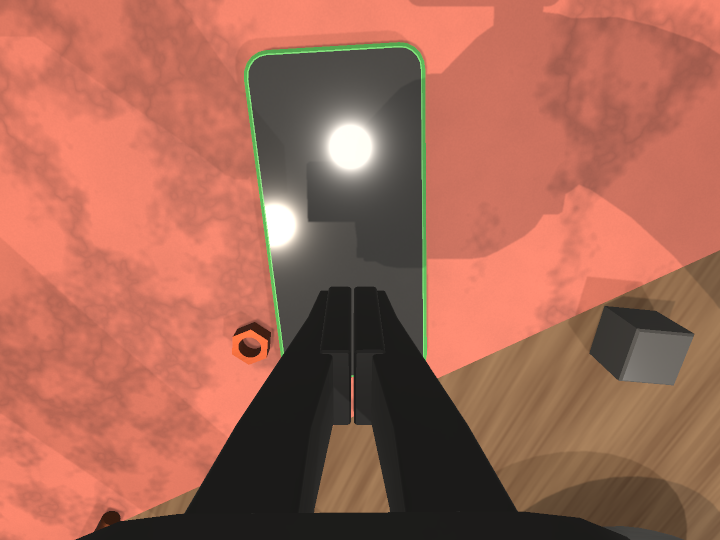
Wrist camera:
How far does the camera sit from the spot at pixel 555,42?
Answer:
162 millimetres
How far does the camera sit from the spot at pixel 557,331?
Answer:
205 millimetres
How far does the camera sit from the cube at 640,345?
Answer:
178 millimetres
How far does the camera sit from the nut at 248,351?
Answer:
198 millimetres
